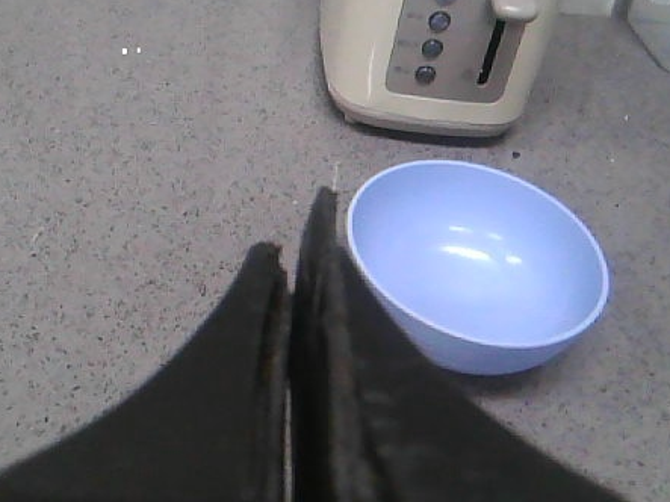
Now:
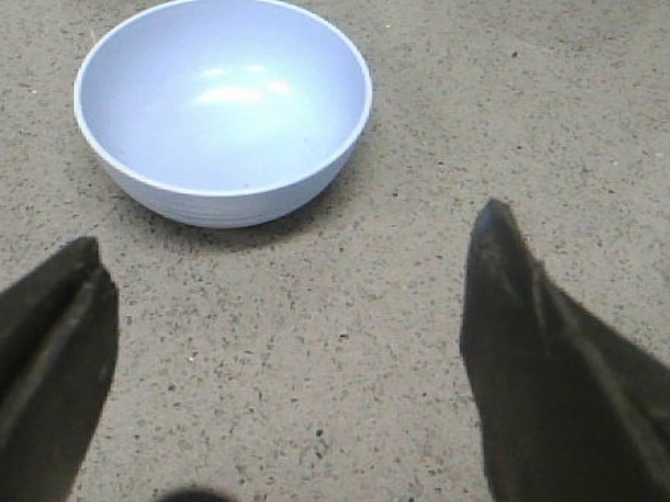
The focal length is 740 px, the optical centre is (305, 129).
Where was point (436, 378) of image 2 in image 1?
out of view
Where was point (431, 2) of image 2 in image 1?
[660, 220]
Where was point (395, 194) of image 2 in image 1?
[603, 389]
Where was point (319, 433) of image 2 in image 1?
out of view
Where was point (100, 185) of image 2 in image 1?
hidden
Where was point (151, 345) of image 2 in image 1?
hidden
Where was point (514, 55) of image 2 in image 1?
out of view
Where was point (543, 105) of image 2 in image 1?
out of view
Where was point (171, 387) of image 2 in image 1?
hidden
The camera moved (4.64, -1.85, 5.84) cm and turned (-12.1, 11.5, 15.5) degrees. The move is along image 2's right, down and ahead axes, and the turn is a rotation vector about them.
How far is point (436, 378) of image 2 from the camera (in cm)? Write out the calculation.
Same point in image 1: out of view, so can't triangulate
Depth ≈ 30.0 cm
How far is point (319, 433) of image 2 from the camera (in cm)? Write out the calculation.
Same point in image 1: out of view, so can't triangulate
Depth ≈ 28.3 cm
